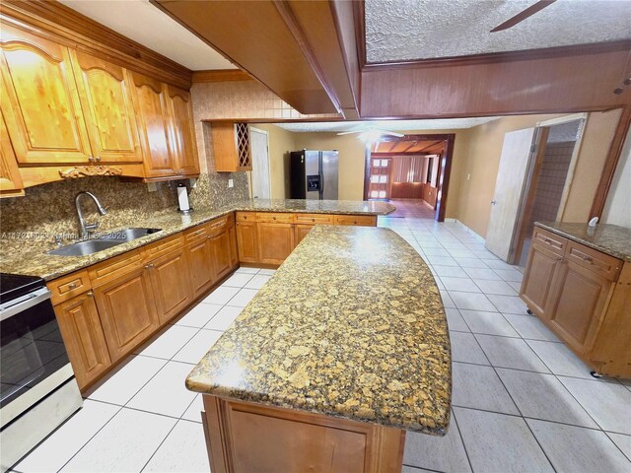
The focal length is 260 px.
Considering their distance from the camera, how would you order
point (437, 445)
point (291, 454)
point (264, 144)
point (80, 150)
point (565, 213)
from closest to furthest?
point (291, 454) < point (437, 445) < point (80, 150) < point (565, 213) < point (264, 144)

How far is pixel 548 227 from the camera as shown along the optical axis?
87.7 inches

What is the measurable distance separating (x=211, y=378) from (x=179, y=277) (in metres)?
1.95

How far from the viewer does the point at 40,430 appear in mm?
1399

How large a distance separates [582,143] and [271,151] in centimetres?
450

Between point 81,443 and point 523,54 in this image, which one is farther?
point 523,54

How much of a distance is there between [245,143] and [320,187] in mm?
2804

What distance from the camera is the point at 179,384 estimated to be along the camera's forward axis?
175 cm

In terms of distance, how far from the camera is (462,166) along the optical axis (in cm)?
605

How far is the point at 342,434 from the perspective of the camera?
73 centimetres

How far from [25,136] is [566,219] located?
446 centimetres

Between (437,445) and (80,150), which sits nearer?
(437,445)

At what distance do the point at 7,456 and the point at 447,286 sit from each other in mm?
3626

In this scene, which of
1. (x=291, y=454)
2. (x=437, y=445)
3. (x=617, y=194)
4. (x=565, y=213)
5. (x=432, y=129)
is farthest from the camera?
(x=432, y=129)

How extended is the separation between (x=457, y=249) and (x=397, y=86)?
315cm

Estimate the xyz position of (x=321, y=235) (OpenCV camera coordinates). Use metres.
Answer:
(0.05, -0.01, 2.09)

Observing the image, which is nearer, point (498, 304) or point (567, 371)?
point (567, 371)

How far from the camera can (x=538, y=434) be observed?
143cm

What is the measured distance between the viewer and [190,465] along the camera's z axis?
1.31 metres

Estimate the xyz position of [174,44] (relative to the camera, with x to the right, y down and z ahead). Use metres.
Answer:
(-1.18, -1.59, 2.15)

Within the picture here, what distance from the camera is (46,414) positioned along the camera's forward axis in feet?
4.66

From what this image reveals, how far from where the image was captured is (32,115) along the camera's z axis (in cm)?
155

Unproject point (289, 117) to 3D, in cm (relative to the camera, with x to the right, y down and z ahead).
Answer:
(-28, -127, 277)
